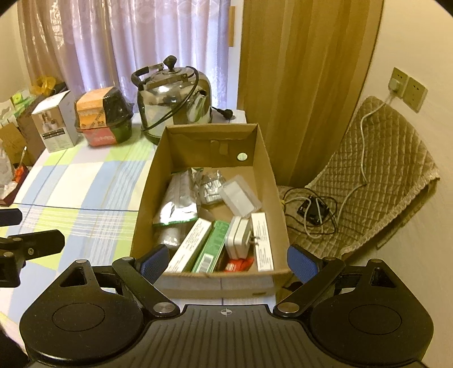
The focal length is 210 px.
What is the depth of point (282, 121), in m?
0.794
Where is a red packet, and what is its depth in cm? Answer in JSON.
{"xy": [238, 265], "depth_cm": 36.2}
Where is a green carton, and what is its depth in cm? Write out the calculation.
Position in the image: (214, 246)
Edge pixels: (204, 245), (221, 252)
Size in pixels = √((221 − 204)² + (252 − 245)²) = 18 px
Physical size ≈ 3.0 cm
Distance = focal length × physical size ÷ size in pixels = 210 × 3.0 ÷ 18 = 35.0 cm
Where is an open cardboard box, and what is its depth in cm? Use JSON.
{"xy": [147, 198], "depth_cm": 33.8}
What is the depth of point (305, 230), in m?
0.742
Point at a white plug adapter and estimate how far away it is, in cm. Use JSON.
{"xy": [239, 238], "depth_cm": 34.3}
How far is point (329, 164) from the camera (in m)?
0.834
